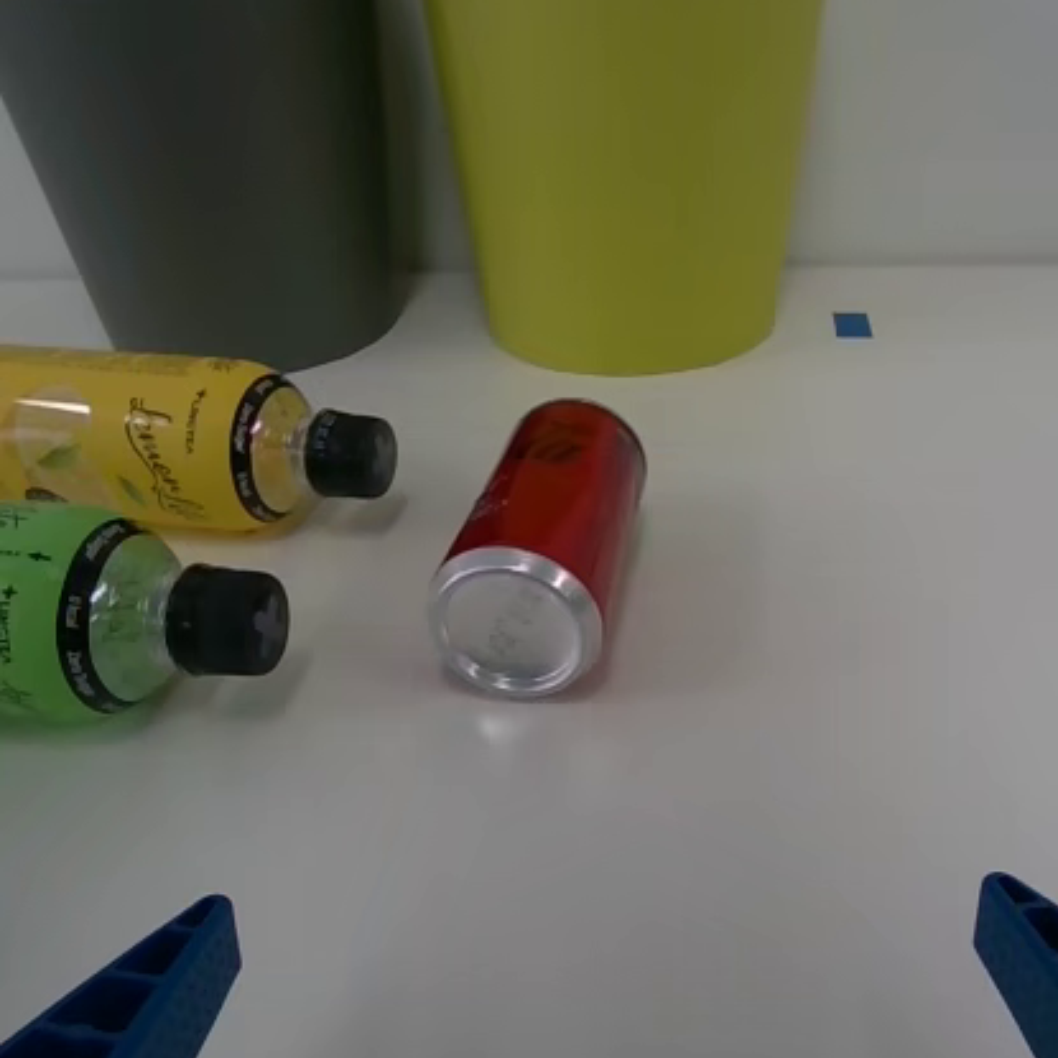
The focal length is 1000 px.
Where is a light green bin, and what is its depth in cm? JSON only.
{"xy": [623, 75], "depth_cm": 40.8}
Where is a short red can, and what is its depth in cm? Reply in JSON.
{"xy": [541, 546], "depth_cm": 27.6}
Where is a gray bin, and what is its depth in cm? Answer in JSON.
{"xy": [205, 75], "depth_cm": 42.4}
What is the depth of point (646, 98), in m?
0.415
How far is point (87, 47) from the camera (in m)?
0.411
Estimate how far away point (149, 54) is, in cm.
41.3
